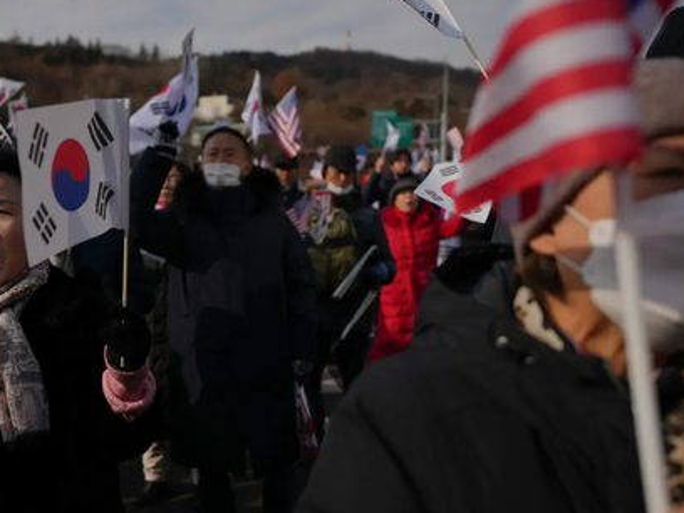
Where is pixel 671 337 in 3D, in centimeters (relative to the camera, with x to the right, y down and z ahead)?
(41, 10, 116)

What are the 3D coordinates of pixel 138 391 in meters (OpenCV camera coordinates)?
(-0.53, 0.35, 2.35)

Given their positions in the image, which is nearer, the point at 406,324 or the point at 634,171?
the point at 634,171

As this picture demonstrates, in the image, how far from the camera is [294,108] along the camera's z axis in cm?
1173

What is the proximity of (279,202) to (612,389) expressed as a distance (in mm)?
3503

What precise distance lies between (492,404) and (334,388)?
726 cm

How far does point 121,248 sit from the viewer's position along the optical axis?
507cm

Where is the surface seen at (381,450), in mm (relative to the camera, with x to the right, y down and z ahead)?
(49, 243, 1144)

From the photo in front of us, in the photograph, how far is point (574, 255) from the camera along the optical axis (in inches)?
46.2

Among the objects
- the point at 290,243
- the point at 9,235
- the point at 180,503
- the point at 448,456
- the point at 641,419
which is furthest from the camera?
the point at 180,503

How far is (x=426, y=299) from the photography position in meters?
1.36

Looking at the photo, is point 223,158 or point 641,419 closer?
point 641,419

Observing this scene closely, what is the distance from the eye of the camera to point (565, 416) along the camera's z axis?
1.15 meters

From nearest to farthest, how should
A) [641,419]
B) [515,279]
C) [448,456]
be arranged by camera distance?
[641,419] < [448,456] < [515,279]

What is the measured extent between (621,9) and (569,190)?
26 centimetres

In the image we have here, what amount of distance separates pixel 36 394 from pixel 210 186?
244cm

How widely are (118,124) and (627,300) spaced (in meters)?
2.38

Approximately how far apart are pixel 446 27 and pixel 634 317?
2776mm

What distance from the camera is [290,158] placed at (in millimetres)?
12184

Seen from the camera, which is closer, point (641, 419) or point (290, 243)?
point (641, 419)

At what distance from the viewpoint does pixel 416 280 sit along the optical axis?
6.73 m

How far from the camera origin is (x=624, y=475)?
112 centimetres

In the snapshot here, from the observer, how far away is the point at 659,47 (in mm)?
2751
